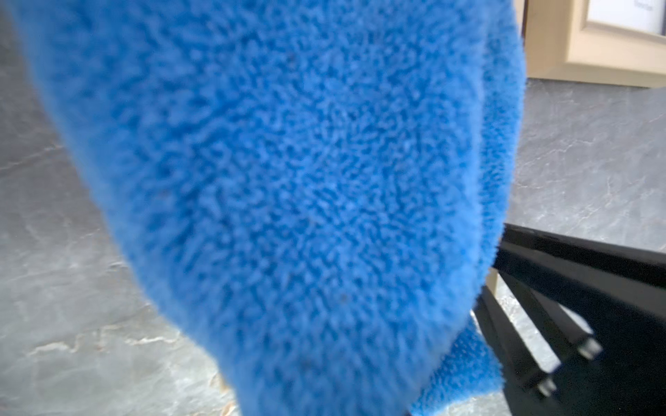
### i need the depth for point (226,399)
I'd estimate 0.116 m.

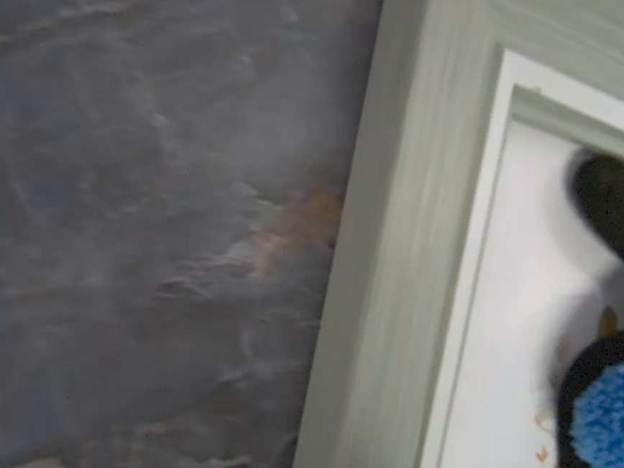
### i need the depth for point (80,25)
I'd estimate 0.087 m.

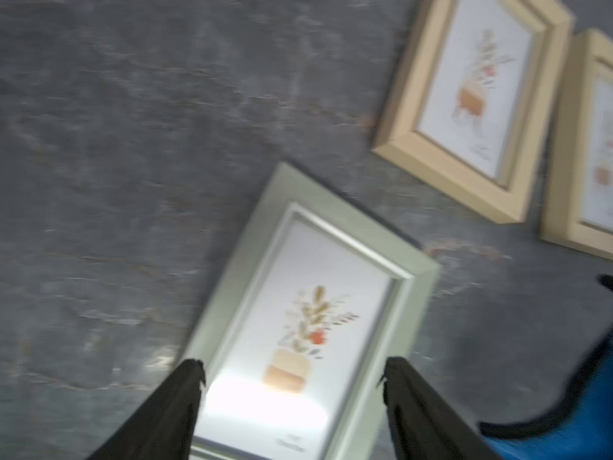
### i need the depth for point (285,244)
I'd estimate 0.187 m.

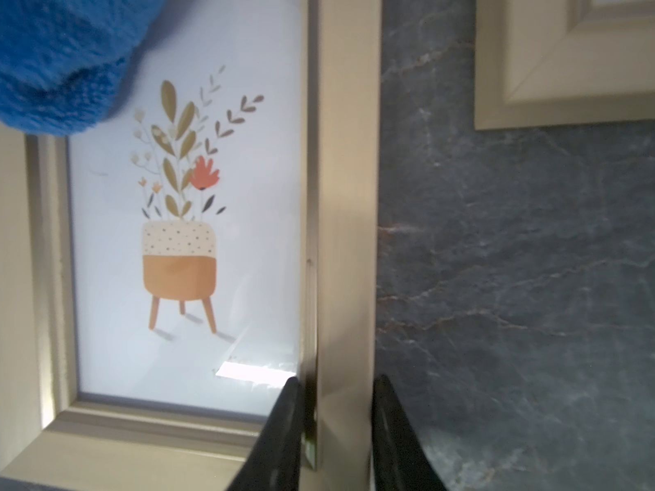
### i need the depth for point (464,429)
I'd estimate 0.098 m.

